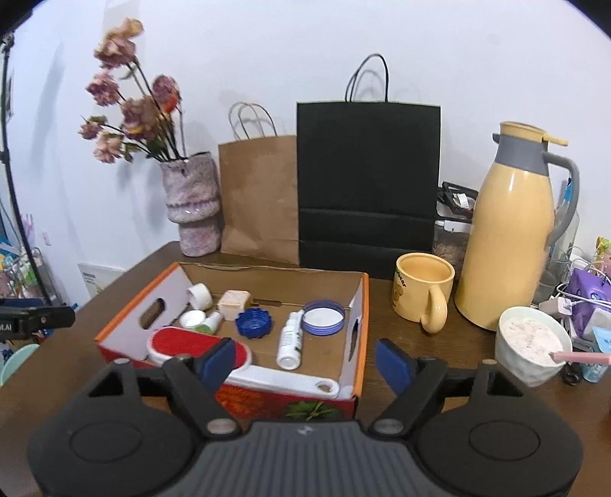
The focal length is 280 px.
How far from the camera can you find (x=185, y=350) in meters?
0.301

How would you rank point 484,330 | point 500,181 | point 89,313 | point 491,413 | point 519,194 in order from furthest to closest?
point 89,313
point 484,330
point 500,181
point 519,194
point 491,413

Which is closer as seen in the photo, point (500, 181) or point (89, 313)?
point (500, 181)

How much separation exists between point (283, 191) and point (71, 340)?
0.521 meters

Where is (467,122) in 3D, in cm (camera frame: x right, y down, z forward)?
(32.2, -30.7, 44.0)

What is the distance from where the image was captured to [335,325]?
0.408 m

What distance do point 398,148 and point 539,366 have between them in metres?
0.384

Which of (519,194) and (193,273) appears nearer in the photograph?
(519,194)

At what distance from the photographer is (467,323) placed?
0.404 meters

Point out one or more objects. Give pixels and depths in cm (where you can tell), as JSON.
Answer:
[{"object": "cardboard box", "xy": [361, 325], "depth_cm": 31.8}, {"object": "lint brush", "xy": [199, 350]}, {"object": "white spray bottle", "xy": [290, 340], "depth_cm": 36.1}, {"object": "ridged blue cap", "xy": [253, 323], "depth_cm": 40.3}]

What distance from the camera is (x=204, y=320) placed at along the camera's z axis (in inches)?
16.27

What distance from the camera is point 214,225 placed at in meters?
0.661

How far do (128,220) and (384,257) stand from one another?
83.5 cm

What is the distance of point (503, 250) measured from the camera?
0.328 m

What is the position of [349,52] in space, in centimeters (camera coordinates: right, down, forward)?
(8.5, -44.9, 43.7)

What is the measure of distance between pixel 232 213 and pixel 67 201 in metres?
0.944

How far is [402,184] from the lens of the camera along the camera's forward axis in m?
0.447

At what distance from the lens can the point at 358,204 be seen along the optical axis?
0.490 meters
